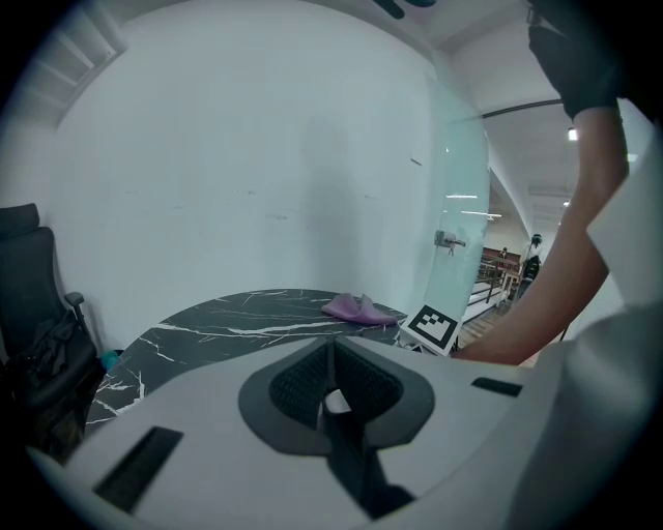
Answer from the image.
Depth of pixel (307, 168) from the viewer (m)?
0.549 metres.
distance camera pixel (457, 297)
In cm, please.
92.7 centimetres from the camera.
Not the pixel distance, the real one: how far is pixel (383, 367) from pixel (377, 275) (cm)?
It comes to 73.8 centimetres.
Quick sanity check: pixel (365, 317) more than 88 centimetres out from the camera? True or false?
false
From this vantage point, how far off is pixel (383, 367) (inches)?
I'd say 2.6 inches.
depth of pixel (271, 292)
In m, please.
Maybe 0.577 metres.
